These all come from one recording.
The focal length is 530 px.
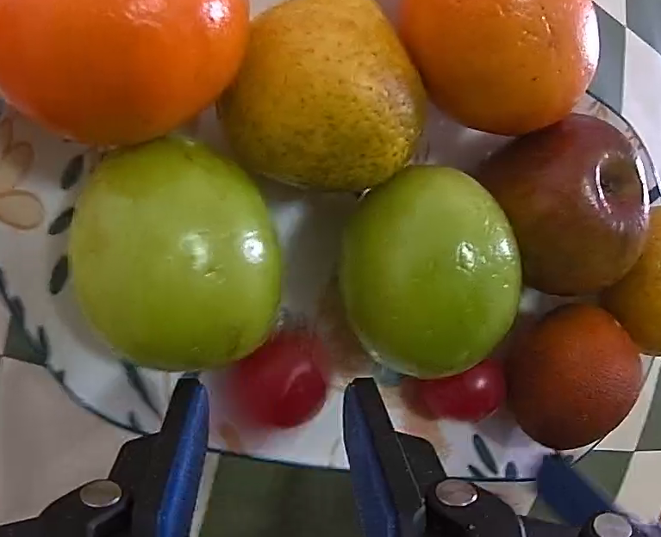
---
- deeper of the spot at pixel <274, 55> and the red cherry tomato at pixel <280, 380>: red cherry tomato at pixel <280, 380>
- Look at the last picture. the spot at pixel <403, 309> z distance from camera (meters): 0.137
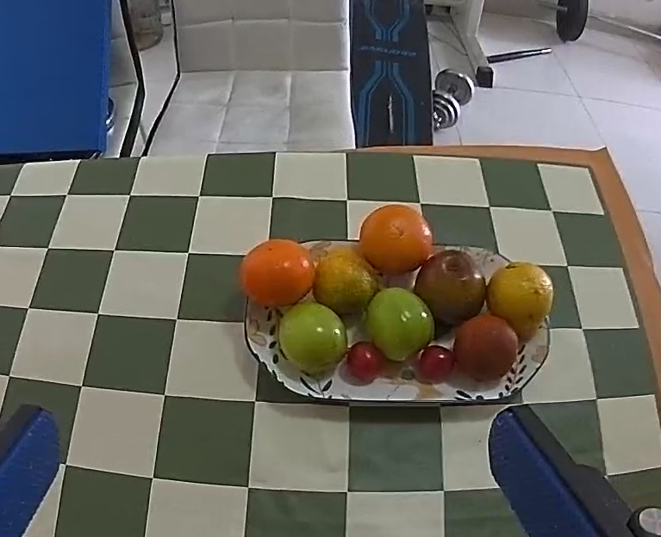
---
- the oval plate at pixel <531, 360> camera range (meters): 0.444
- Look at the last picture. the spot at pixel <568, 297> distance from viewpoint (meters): 0.509
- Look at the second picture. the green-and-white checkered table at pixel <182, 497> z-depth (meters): 0.384
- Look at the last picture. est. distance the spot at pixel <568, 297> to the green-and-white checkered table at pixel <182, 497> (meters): 0.413
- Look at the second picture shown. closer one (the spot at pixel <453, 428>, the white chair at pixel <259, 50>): spot at pixel <453, 428>
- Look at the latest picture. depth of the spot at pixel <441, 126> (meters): 1.640
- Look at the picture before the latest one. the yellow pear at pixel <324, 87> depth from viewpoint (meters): 0.117
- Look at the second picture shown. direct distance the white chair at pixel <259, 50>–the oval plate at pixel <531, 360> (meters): 0.939
